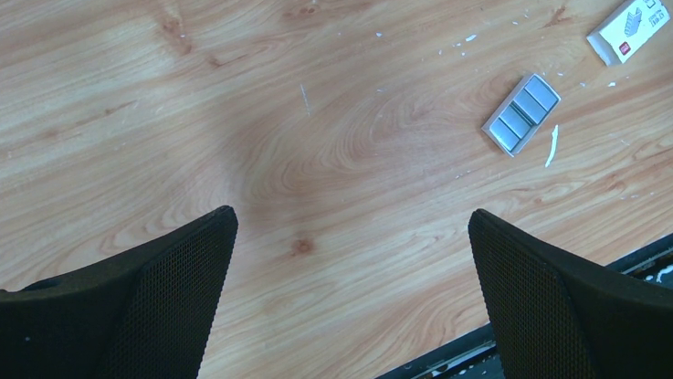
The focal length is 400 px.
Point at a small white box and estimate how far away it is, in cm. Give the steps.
Pixel: (640, 17)
Opposite edges: (599, 55), (659, 0)
Size in the image = sqrt((659 - 599)^2 + (55 - 0)^2) = 81 px
Real size: about 5.8 cm
Distance = focal length * real size / size in the image = 400 * 5.8 / 81 = 28.6 cm
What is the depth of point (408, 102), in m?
0.29
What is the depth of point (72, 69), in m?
0.25
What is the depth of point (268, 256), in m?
0.28
